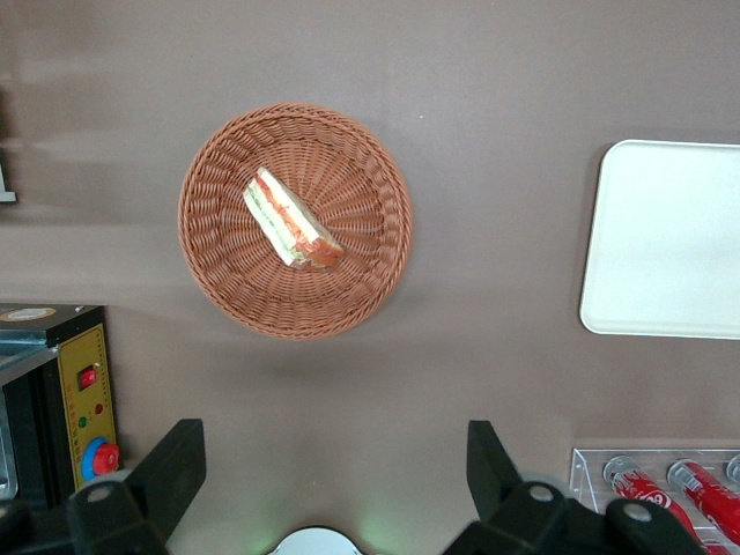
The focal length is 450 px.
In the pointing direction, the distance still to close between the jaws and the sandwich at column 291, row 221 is 36.0 centimeters.
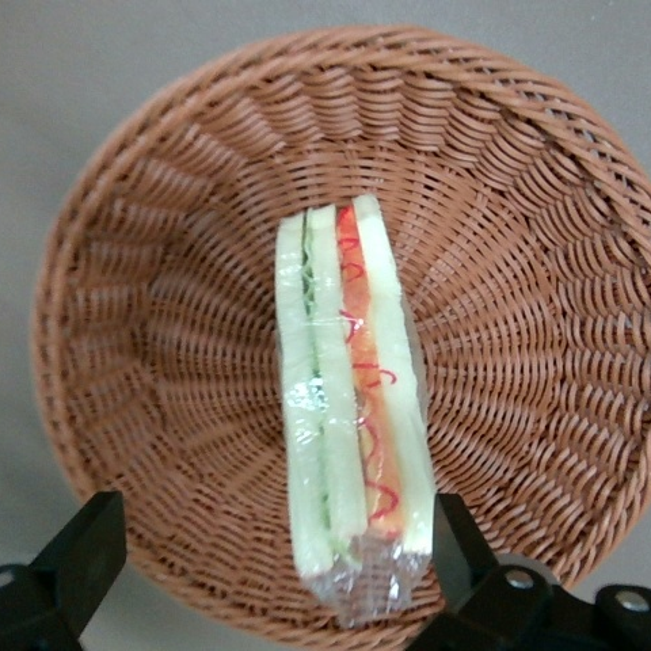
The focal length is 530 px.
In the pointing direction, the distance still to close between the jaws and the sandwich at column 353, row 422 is 2.4 centimeters.
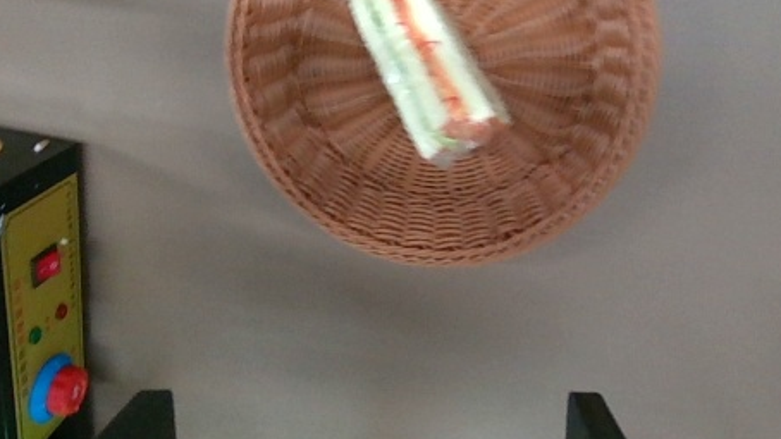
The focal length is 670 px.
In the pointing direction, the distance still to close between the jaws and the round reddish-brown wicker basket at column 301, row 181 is 34.4 centimeters.
